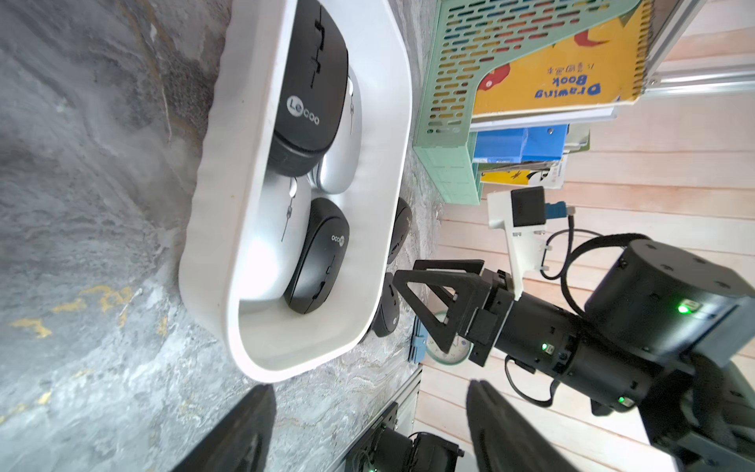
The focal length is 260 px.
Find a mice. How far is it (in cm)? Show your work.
Location: (331, 176)
Endpoints: (325, 192), (360, 97)
Apparent size = √((360 − 325)² + (192 − 97)²) = 101 px
Physical size ≈ 9.3 cm
Distance from the camera = focal length × physical size / apparent size = 260 × 9.3 / 101 = 23.9 cm
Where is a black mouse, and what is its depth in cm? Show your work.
Location: (326, 240)
Endpoints: (302, 313), (335, 204)
Apparent size = √((335 − 302)² + (313 − 204)²) = 114 px
Physical size ≈ 9.2 cm
Distance from the camera = focal length × physical size / apparent size = 260 × 9.2 / 114 = 21.0 cm
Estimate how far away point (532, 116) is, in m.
0.378
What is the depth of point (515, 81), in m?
0.383
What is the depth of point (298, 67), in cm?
13.5
